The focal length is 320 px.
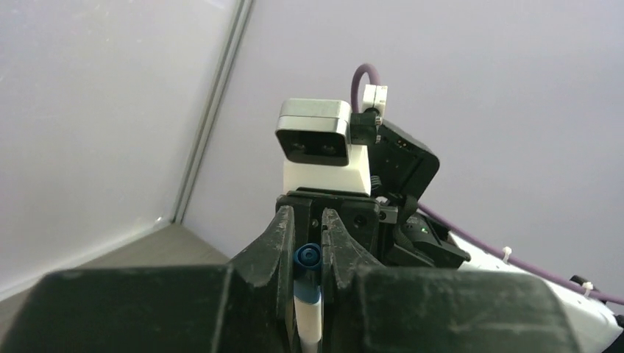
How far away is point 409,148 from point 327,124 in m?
0.107

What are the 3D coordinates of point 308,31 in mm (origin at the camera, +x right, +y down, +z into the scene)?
(-7, -327, 703)

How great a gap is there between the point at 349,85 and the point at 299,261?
626 mm

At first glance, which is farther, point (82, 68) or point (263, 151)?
point (263, 151)

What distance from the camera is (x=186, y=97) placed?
71.3 cm

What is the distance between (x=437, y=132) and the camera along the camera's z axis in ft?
2.134

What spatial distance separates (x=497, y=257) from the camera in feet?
1.023

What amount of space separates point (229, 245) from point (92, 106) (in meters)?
0.490

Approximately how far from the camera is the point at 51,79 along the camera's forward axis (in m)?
0.454

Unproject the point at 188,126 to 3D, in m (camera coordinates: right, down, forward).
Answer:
(-0.298, -0.126, 0.765)

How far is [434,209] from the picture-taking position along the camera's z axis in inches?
26.76

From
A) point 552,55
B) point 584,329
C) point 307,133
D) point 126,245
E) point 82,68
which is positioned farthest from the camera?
point 126,245

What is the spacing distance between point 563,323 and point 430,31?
69.4cm

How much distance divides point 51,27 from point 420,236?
1.746ft

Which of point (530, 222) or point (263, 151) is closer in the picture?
point (530, 222)

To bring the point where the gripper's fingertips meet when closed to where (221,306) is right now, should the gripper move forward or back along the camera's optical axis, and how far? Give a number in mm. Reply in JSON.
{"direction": "back", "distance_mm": 112}

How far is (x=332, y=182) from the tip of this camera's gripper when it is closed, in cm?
6.7

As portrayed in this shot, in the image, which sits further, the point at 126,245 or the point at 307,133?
the point at 126,245

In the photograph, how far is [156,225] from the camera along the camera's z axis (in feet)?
2.769

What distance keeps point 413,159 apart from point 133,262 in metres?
0.696

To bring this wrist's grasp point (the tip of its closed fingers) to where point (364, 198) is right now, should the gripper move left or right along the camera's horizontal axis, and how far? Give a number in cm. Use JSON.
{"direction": "right", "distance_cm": 3.5}

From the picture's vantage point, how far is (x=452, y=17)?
1.970 ft

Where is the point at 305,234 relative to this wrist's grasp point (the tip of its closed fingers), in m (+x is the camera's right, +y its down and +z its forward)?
(-0.002, 0.016, 0.043)

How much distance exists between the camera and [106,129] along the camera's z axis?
1.872ft

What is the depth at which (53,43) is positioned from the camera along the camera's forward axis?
43.4 cm

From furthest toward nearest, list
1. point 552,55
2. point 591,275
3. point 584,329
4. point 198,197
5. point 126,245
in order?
1. point 198,197
2. point 126,245
3. point 591,275
4. point 552,55
5. point 584,329

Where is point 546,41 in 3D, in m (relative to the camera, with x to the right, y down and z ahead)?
(0.416, -0.243, 0.557)
